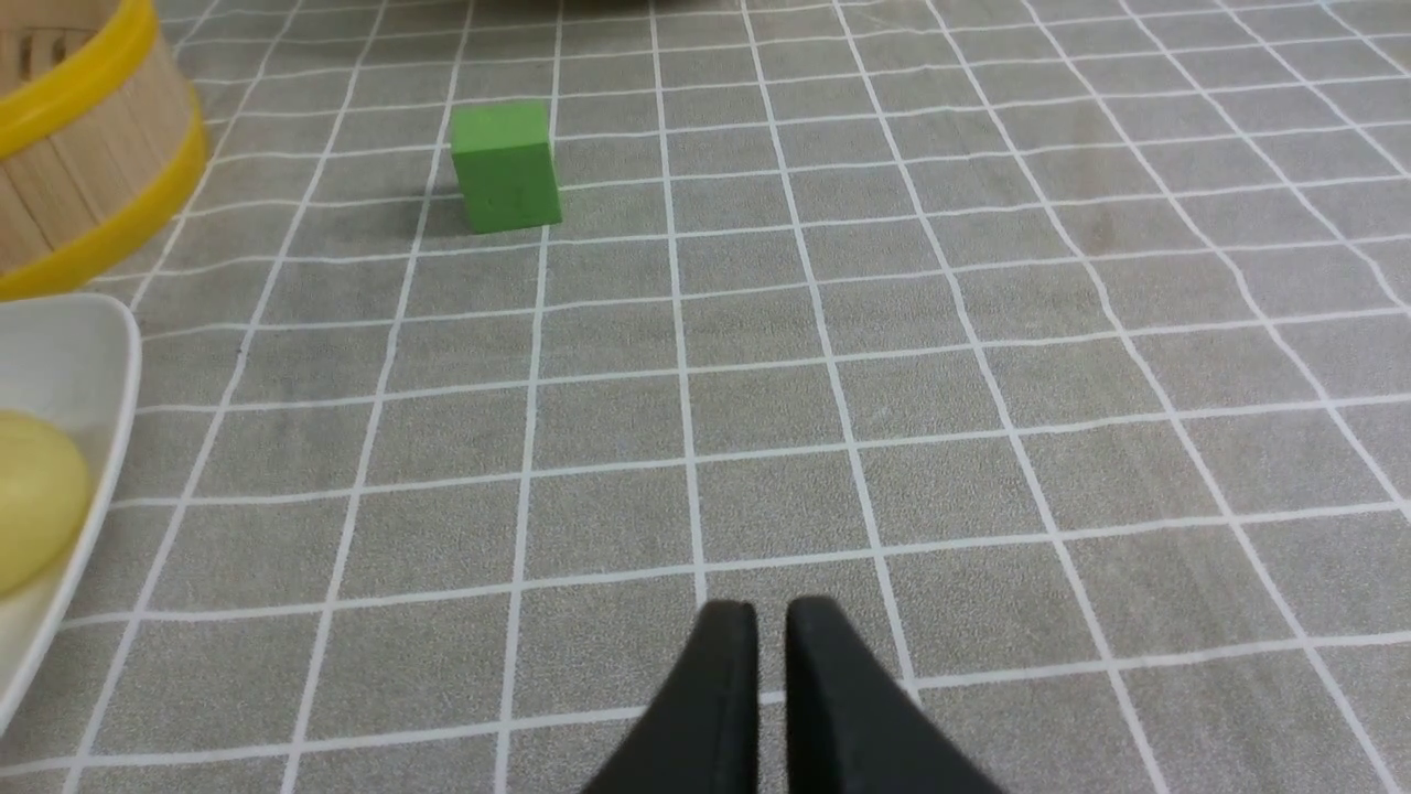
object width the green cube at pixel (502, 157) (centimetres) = 3.5
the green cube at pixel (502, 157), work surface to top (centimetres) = 3.5
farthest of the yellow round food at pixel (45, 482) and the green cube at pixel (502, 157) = green cube
